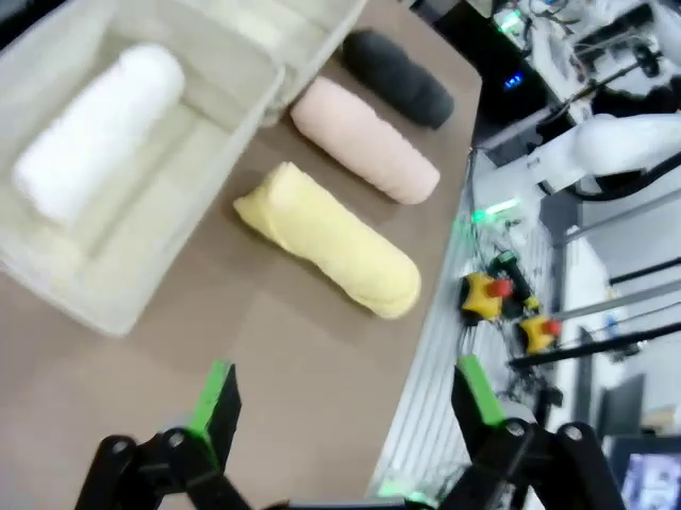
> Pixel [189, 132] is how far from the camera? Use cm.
Maybe 40.7 cm.
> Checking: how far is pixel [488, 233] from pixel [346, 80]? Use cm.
About 51.0 cm.
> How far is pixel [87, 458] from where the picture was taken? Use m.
It's about 0.265 m away.
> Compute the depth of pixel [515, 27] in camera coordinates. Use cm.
Close to 145.6 cm.
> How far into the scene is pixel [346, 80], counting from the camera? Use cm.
Close to 57.7 cm.
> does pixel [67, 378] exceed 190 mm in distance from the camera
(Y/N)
Y
